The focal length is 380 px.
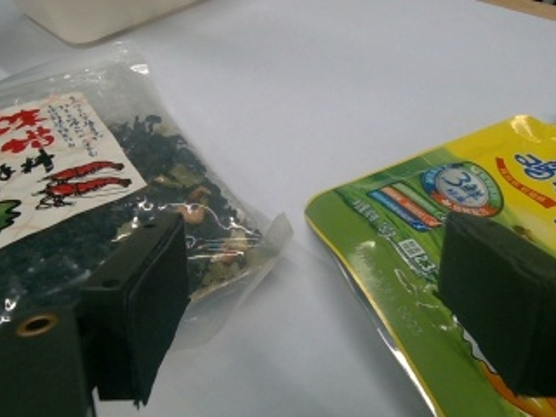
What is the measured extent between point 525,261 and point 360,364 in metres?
0.099

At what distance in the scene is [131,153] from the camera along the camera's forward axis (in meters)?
0.201

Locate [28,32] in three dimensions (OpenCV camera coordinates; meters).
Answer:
(-0.234, -0.166, 0.354)

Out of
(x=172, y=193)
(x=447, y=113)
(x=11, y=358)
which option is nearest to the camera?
(x=11, y=358)

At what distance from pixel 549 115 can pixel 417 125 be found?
0.302 ft

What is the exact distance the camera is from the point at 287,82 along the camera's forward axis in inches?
11.36

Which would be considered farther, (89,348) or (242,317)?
(242,317)

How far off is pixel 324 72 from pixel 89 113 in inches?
6.80

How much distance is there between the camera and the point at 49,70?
28.9 centimetres

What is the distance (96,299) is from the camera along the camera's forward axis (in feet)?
0.213

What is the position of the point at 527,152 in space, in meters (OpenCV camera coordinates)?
(0.142, -0.032, 0.213)

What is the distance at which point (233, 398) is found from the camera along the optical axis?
0.146m

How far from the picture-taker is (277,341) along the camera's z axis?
0.527 feet

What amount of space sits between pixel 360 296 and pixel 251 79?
0.650 feet

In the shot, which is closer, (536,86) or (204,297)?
(204,297)

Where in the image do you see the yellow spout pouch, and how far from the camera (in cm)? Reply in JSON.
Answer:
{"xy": [523, 193], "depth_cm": 19.1}

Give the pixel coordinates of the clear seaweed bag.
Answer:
(25, 193)

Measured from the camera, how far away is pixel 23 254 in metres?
0.154

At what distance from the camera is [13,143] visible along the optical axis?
8.20 inches
